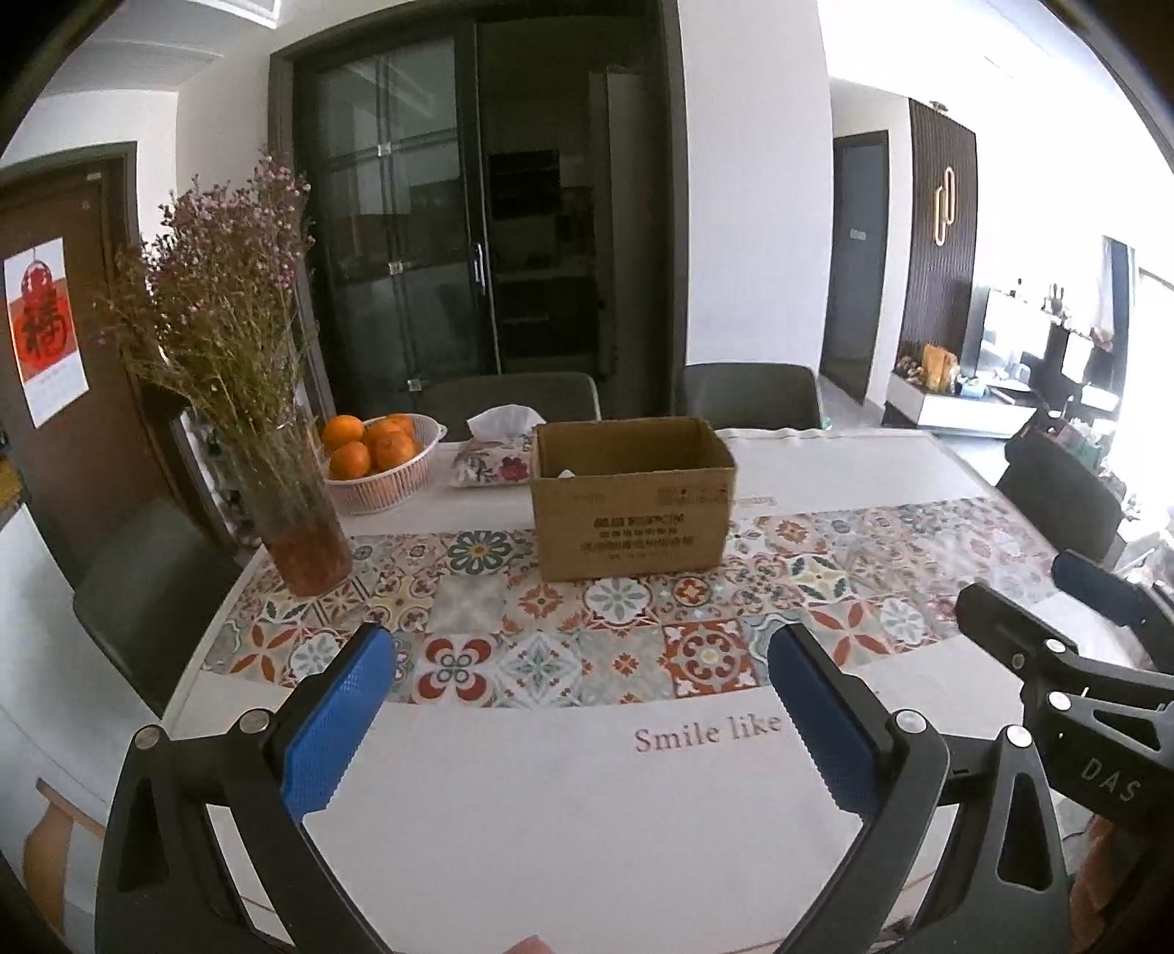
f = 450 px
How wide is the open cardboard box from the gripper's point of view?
approximately 233 millimetres
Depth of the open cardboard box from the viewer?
approximately 512 millimetres
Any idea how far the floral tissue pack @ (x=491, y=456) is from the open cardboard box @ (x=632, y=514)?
approximately 323 millimetres
